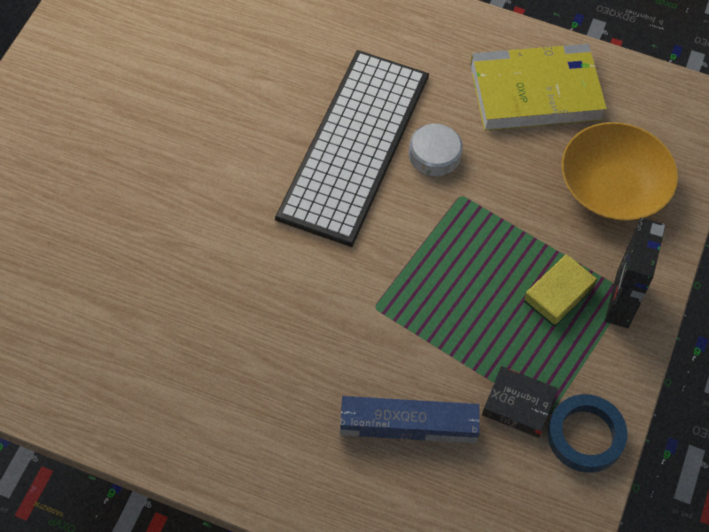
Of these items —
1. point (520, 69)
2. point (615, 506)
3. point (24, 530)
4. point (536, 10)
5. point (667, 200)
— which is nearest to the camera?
point (615, 506)

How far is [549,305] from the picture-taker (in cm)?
194.4

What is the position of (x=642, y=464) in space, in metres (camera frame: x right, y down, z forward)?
(0.601, 0.412, 2.704)

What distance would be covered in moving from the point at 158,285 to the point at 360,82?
0.488 meters

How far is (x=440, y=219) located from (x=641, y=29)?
57.38 inches

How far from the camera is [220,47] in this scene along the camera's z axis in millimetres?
2201

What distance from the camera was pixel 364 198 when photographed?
6.714 ft

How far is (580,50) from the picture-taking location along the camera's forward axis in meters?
2.184

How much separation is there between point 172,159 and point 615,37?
1.561 meters

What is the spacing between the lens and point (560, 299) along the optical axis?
6.398ft

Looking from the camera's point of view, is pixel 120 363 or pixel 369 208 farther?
pixel 369 208

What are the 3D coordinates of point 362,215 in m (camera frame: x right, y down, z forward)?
(0.012, -0.078, 2.030)

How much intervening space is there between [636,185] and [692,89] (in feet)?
0.757

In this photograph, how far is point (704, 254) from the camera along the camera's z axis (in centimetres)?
295.9

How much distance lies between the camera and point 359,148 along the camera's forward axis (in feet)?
6.853

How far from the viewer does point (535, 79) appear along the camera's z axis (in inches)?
84.65

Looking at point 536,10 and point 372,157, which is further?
point 536,10
